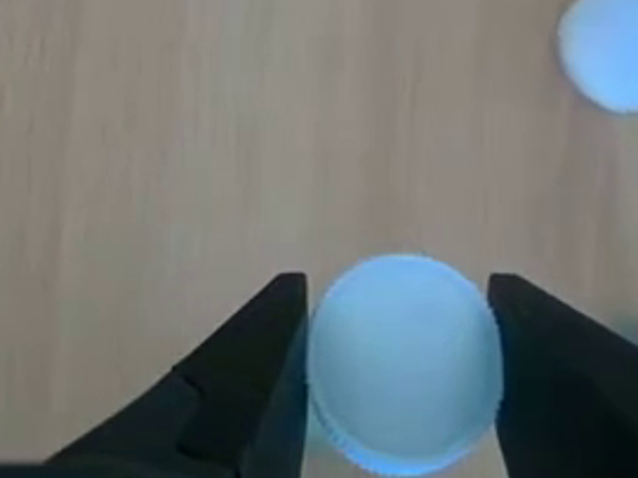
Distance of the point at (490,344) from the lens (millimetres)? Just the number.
97
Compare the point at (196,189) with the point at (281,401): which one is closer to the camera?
point at (281,401)
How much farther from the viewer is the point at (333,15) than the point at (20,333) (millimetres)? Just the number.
32
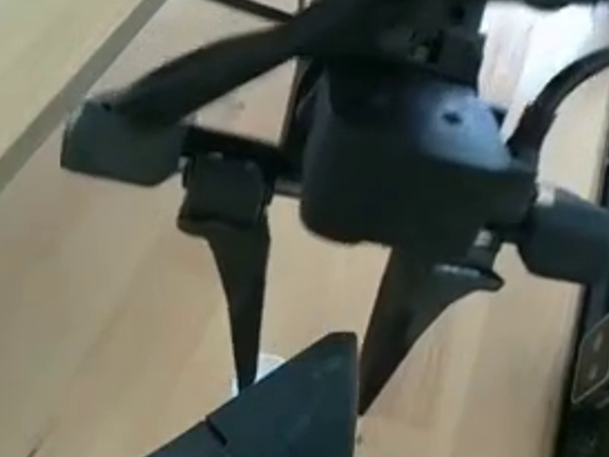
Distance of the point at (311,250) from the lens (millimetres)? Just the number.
418
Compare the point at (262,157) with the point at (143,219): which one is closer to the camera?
point at (262,157)
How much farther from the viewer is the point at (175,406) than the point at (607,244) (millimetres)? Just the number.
126
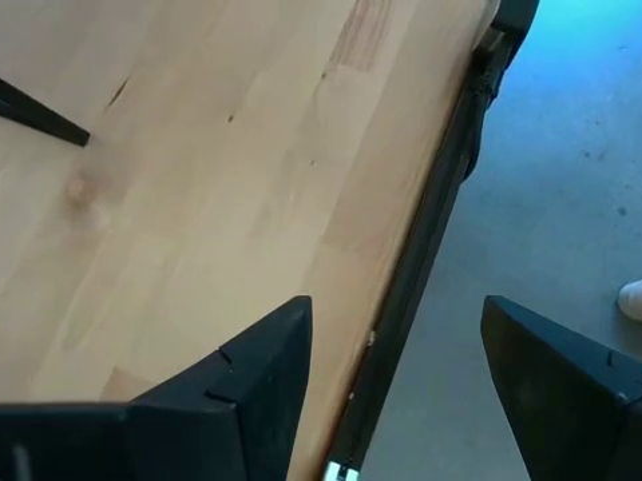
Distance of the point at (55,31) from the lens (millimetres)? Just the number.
351
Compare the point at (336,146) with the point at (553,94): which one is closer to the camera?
point at (336,146)
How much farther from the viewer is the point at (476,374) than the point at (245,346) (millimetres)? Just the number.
937
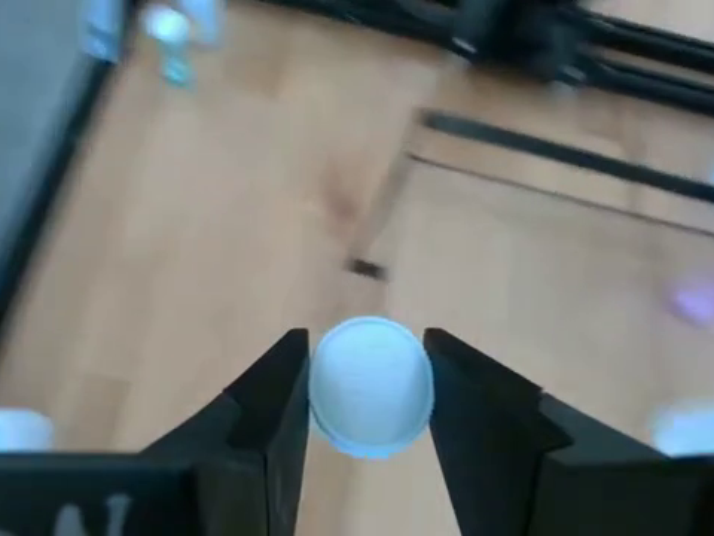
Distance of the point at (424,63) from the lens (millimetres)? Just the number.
471
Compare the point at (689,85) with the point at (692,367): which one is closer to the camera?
point at (692,367)
